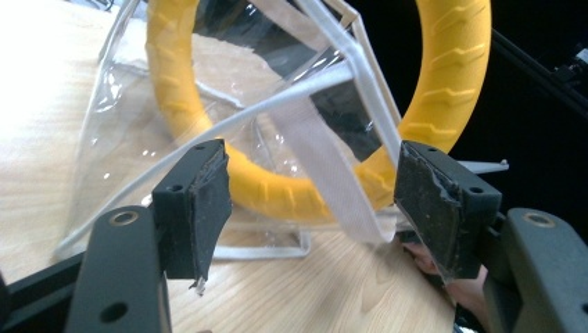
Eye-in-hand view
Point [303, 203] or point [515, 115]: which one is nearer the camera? point [303, 203]
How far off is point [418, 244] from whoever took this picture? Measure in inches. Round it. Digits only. 16
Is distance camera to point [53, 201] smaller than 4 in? No.
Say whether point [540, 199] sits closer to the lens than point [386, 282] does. No.
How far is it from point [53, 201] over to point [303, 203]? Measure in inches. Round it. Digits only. 7
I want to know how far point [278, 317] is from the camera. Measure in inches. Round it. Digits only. 10
